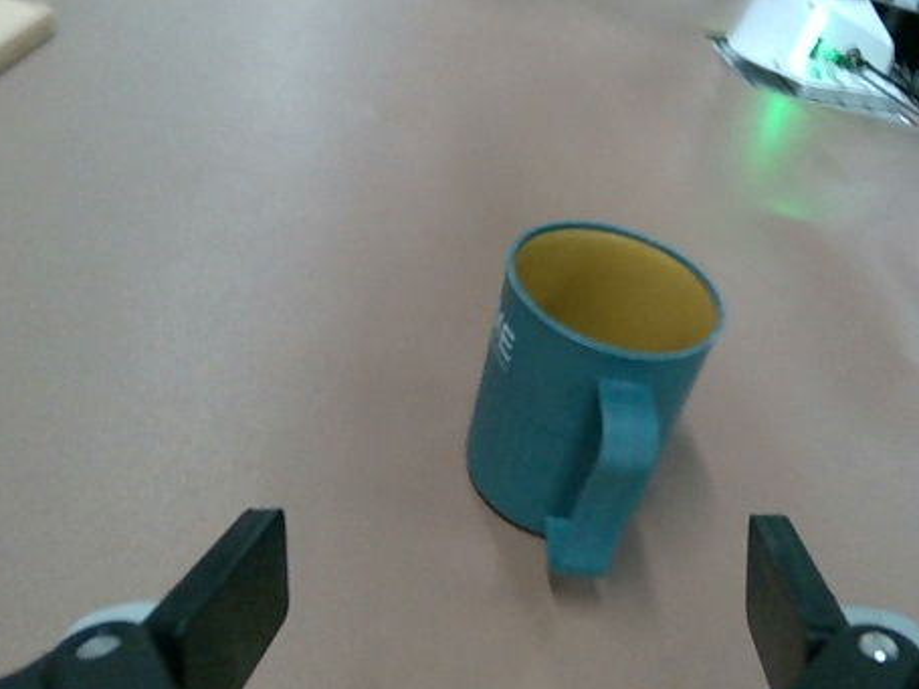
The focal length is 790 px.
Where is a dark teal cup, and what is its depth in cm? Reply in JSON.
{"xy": [610, 411], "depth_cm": 24.8}
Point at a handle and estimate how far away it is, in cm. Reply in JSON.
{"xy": [584, 538], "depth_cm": 26.6}
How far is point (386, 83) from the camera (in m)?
0.636
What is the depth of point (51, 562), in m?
0.243
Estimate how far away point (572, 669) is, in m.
0.256
